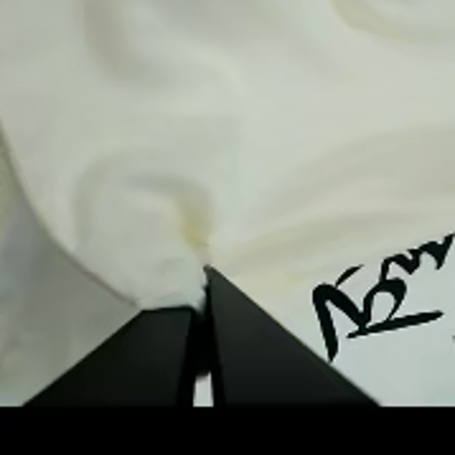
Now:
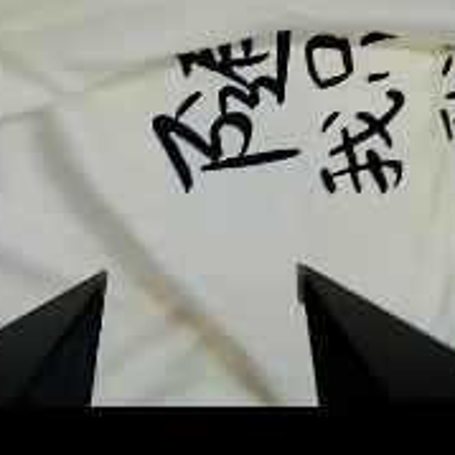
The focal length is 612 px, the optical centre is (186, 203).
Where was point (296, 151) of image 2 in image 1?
[439, 313]
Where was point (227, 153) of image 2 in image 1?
[375, 319]
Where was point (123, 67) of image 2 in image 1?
[298, 239]
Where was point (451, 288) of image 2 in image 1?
out of view
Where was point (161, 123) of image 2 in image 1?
[320, 292]
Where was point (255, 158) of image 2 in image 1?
[401, 321]
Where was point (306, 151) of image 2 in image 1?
[448, 313]
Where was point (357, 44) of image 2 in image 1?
out of view
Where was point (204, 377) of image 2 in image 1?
out of view
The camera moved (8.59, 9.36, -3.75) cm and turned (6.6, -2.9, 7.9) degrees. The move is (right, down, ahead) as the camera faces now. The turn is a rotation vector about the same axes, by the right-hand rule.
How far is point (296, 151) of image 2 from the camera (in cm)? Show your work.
Same point in image 1: (439, 313)
Lens distortion: small
With the camera's turn undone = (439, 313) rotated by (-6.6, 2.9, -7.9) degrees = (501, 351)
Parallax in x = 501 - 296 = 205 px
Pixels from centre = 501 - 186 = 315 px
Depth = (focal length · move right - pixels from centre · move ahead) / parallax = (612 · 8.59 - 315 · (-3.75)) / 205 = (5257.08 - (-1181.25)) / 205 = 6438.33 / 205 = 31.4 cm
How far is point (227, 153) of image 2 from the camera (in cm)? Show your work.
Same point in image 1: (375, 319)
Lens distortion: small
With the camera's turn undone = (375, 319) rotated by (-6.6, 2.9, -7.9) degrees = (435, 366)
Parallax in y = 366 - 153 = 213 px
Pixels from centre = 366 - 203 = 163 px
Depth = (focal length · move down - pixels from centre · move ahead) / parallax = (612 · 9.36 - 163 · (-3.75)) / 213 = (5728.32 - (-611.25)) / 213 = 6339.57 / 213 = 29.8 cm
